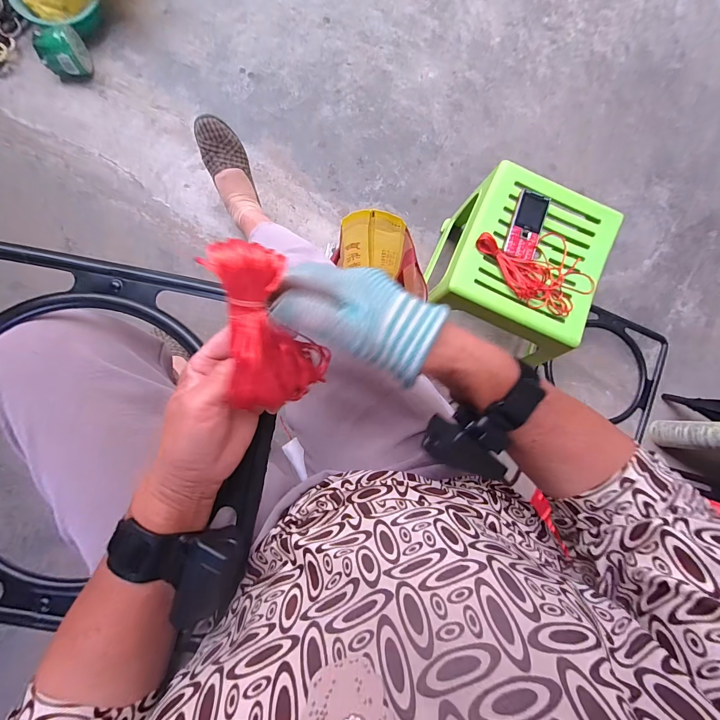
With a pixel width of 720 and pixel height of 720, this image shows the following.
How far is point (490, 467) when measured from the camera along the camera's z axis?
271mm

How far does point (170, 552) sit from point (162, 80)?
3.670ft

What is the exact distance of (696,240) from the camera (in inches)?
34.82

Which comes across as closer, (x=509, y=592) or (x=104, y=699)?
(x=509, y=592)

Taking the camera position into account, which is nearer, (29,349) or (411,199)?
(29,349)

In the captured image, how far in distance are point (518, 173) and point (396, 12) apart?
68.8cm

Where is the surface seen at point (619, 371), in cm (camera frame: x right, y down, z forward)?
(64.1, 2.8, 84.6)

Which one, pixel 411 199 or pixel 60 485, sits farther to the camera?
pixel 411 199

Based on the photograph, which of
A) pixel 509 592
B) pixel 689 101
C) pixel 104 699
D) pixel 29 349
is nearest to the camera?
pixel 509 592

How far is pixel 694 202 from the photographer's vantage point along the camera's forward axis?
2.920 ft

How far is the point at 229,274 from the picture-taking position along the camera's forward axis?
209 mm

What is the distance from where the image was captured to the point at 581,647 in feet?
0.55

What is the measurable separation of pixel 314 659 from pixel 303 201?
2.940ft

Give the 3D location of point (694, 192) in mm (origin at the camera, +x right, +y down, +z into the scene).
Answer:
(870, -437, 892)

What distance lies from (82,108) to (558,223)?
3.742 ft

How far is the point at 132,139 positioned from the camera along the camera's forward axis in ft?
2.81

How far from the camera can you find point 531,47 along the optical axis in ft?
3.02

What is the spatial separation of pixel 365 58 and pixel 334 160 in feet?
0.94

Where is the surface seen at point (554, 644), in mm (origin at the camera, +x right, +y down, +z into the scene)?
(95, 138, 167)

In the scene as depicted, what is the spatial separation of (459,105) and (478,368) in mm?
970

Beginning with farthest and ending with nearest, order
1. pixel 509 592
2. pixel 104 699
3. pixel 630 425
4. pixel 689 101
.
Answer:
pixel 689 101 → pixel 630 425 → pixel 104 699 → pixel 509 592

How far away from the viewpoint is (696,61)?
0.93 meters

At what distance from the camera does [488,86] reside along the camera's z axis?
2.989 feet
